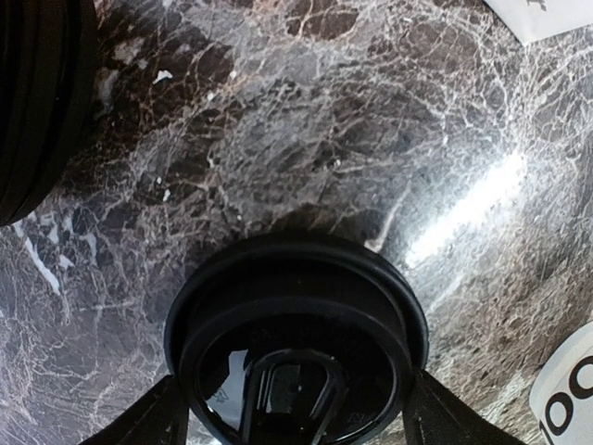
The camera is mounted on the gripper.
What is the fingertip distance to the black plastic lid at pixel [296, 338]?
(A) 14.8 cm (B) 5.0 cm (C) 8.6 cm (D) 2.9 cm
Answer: D
